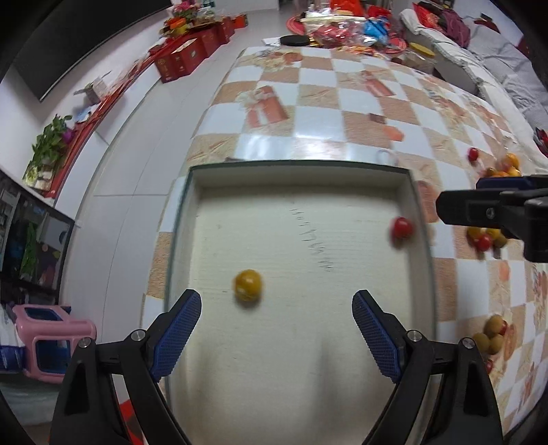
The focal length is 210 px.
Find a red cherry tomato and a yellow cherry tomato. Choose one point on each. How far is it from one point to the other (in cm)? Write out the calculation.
Red cherry tomato: at (402, 229), depth ≈ 16.4 cm
Yellow cherry tomato: at (248, 283), depth ≈ 15.1 cm
Difference in the image plane ≈ 13.9 cm
Depth difference = 16.4 - 15.1 = 1.3 cm
Total distance = sqrt(difference in the image plane^2 + depth difference^2) = sqrt(13.9^2 + 1.3^2) = 14.0 cm
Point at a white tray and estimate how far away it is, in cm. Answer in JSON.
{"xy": [286, 370], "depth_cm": 14.3}
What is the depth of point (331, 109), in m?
0.246
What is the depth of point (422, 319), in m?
0.136
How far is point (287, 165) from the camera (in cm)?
17.4
